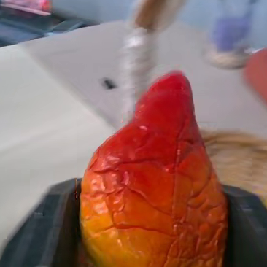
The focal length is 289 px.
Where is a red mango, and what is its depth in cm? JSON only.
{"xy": [152, 201], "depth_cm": 7.1}
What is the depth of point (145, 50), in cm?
14.7
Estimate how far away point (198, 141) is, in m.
0.083
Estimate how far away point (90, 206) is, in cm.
7.6
